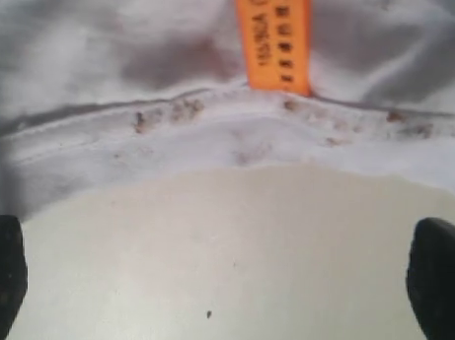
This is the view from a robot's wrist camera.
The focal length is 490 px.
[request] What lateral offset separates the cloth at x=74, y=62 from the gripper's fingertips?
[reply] 32 mm left
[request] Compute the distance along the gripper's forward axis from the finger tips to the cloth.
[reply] About 8 mm
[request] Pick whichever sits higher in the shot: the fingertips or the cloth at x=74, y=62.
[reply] The cloth at x=74, y=62
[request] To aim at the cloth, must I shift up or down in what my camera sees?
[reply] Up
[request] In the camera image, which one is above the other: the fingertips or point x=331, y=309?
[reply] The fingertips
